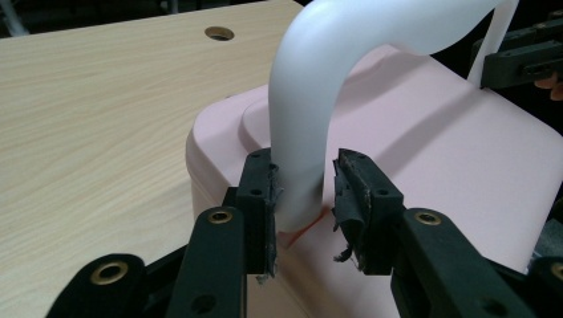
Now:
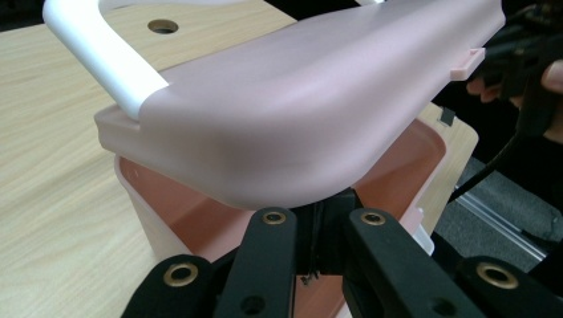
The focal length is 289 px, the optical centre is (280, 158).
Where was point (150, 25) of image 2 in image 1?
[207, 32]
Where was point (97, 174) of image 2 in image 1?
[149, 176]
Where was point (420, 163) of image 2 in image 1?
hidden
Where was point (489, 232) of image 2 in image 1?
hidden
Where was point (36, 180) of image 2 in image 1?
[89, 177]
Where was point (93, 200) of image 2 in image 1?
[144, 204]
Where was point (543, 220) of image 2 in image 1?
out of view
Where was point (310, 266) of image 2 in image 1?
on the gripper
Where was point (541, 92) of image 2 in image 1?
out of view
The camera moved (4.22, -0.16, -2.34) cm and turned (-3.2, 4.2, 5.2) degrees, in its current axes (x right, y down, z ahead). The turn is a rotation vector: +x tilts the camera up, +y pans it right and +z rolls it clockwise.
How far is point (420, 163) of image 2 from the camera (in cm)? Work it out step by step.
Match in image 1: hidden, so can't triangulate
Depth ≈ 26.0 cm
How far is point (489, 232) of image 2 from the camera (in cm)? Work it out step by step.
Match in image 1: hidden, so can't triangulate
Depth ≈ 113.0 cm
